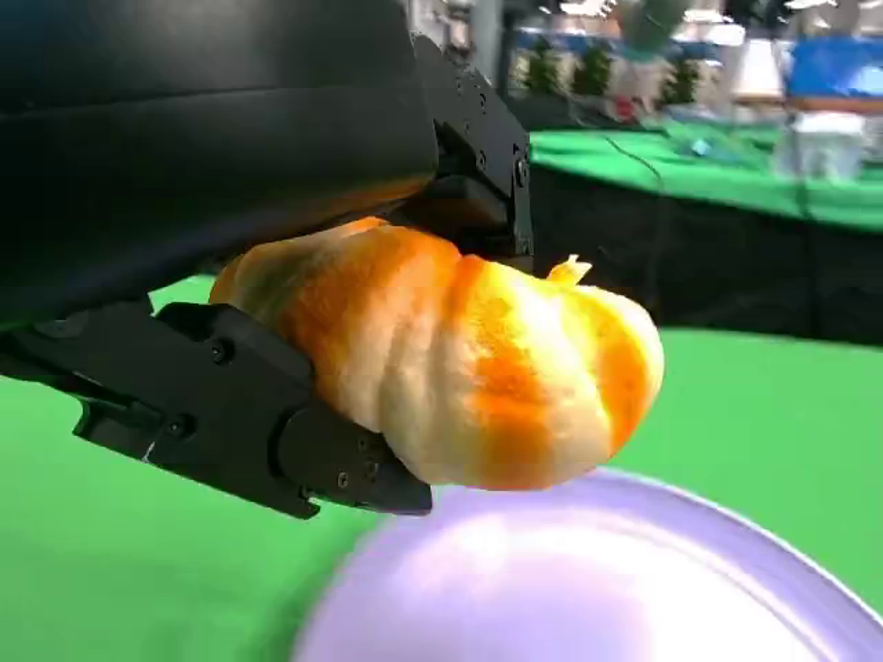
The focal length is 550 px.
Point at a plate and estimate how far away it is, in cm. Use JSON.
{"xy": [621, 581], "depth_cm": 20.3}
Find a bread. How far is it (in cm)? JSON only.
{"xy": [469, 374], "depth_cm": 9.7}
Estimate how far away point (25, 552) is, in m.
0.217
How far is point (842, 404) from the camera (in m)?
0.346
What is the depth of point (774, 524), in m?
0.246
